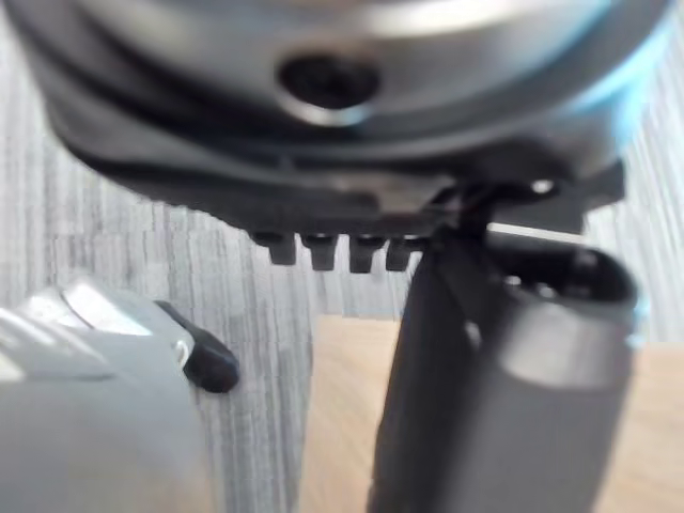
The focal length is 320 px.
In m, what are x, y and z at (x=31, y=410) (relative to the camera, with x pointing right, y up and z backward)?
(-0.158, -0.064, -0.153)

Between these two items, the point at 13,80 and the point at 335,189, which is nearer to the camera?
the point at 335,189

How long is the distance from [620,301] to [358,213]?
44mm

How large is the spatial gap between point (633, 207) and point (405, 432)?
1177 mm

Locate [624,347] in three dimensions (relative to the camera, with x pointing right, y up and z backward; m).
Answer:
(0.035, -0.009, -0.041)

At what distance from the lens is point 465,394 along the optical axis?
1.89 inches

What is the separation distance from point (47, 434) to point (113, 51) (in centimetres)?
19.9

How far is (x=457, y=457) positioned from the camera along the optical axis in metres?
0.049

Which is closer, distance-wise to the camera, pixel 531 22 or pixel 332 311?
pixel 531 22

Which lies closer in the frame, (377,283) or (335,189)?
(335,189)

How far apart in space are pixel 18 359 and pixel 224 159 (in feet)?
0.665

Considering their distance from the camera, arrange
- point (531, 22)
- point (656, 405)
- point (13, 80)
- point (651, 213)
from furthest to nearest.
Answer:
point (651, 213)
point (13, 80)
point (656, 405)
point (531, 22)

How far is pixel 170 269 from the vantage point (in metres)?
0.530

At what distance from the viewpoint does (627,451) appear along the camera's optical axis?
10.2cm

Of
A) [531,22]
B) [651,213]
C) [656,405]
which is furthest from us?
[651,213]

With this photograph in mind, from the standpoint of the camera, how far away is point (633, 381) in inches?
4.03

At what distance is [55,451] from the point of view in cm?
15.7

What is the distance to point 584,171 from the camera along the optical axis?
0.171 feet

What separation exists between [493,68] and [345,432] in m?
0.372

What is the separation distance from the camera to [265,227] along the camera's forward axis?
7.3 centimetres

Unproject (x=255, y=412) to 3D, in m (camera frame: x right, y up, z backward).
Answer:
(-0.171, -0.231, -0.550)

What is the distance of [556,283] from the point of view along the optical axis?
0.174ft

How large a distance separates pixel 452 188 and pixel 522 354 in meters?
0.029
